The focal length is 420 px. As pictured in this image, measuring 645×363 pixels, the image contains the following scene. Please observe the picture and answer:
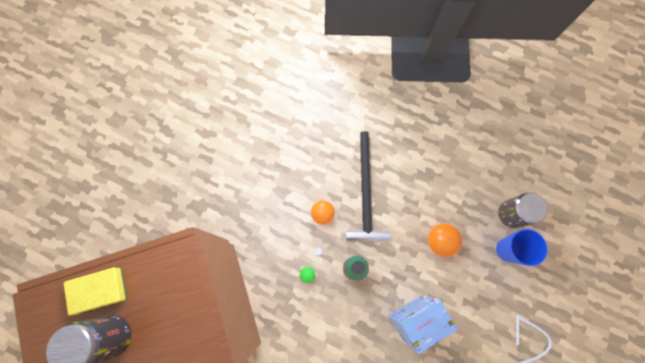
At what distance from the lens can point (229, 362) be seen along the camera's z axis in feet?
2.35

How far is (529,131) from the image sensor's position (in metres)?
1.14

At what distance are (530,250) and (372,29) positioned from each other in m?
0.67

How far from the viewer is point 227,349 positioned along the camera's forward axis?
720 millimetres

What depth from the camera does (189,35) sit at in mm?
1195

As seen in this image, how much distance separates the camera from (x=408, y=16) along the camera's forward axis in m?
1.00

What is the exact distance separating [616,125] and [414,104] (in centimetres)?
54.8

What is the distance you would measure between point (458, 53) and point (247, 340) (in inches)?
36.52

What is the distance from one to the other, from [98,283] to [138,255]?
0.257 ft

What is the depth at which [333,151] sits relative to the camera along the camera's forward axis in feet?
3.68

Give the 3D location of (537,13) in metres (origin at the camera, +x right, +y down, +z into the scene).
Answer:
(0.507, -0.396, 0.982)

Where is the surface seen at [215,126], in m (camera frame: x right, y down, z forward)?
(-0.294, -0.150, 1.135)

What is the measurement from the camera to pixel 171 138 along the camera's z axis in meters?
1.13

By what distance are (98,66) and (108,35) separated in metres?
0.10

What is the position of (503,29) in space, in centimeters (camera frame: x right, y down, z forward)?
(45.4, -38.3, 104.6)

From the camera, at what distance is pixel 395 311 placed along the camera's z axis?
103.1 centimetres

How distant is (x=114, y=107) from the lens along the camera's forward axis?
3.760 feet
